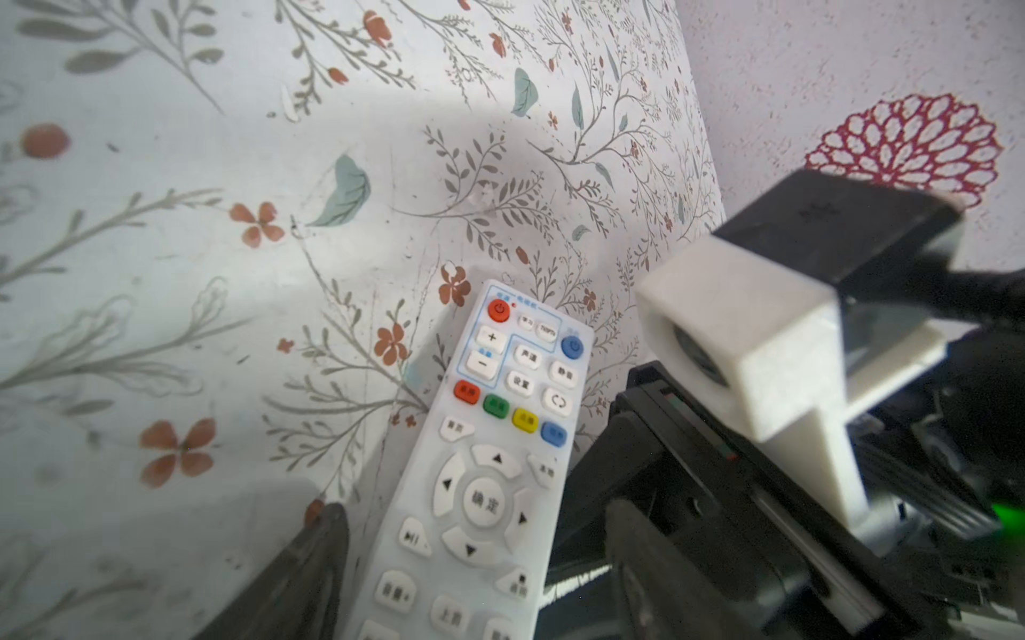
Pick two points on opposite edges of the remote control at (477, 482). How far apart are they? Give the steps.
Physical span ≈ 4.8 cm
Endpoints: (409, 457), (558, 513)
Span in the image = √((558 − 409)² + (513 − 457)²) = 159 px
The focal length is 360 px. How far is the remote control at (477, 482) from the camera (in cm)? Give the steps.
Depth = focal length × physical span / span in the image = 360 × 4.8 / 159 = 10.9 cm
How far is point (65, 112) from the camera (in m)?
0.075
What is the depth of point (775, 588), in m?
0.091
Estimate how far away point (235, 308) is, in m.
0.091
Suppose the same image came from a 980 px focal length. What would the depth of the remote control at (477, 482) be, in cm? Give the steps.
Depth = focal length × physical span / span in the image = 980 × 4.8 / 159 = 29.6 cm
